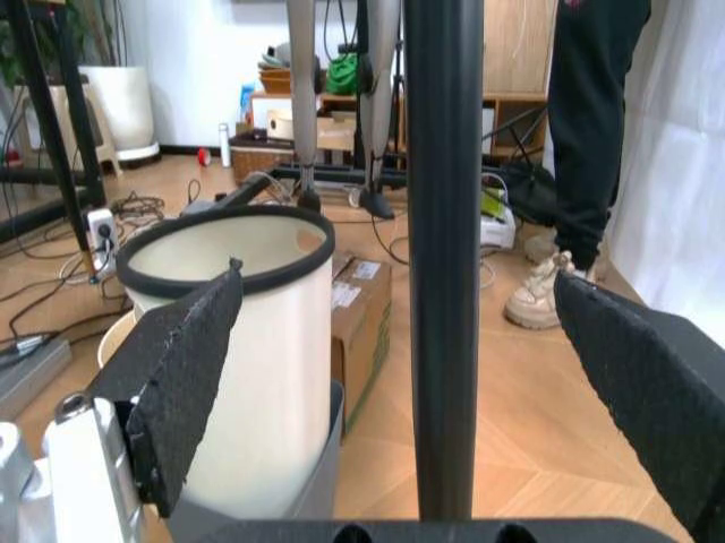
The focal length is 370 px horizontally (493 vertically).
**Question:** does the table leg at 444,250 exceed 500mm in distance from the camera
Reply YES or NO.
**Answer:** NO

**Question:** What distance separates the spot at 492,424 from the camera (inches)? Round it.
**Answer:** About 31in

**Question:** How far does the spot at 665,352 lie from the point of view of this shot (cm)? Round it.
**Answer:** About 8cm

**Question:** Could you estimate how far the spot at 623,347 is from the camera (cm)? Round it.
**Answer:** About 9cm

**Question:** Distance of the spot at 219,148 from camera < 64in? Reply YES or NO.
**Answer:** NO

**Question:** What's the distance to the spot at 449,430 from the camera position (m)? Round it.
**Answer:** About 0.26m

